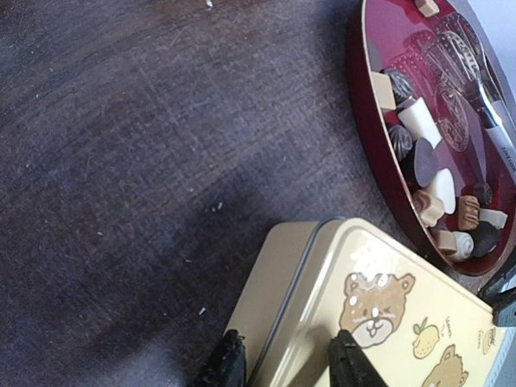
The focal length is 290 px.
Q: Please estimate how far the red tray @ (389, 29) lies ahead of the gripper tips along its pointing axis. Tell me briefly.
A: Roughly 189 millimetres.
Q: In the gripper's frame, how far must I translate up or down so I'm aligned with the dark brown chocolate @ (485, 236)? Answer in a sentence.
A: The up/down offset of the dark brown chocolate @ (485, 236) from the tool axis, in the gripper's own frame, is 42 millimetres down.
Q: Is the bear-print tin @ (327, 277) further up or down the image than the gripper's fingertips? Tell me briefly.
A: In the image, the bear-print tin @ (327, 277) appears further up.
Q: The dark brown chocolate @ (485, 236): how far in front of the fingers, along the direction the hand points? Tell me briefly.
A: 127 millimetres along the approach axis.
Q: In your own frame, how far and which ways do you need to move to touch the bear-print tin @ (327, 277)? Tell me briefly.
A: 13 millimetres right, 24 millimetres up and 10 millimetres forward, gripper frame.
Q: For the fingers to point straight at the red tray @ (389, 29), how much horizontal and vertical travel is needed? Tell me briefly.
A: Just 87 millimetres right and 128 millimetres up.
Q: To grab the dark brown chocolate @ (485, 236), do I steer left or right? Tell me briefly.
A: Looks like right.
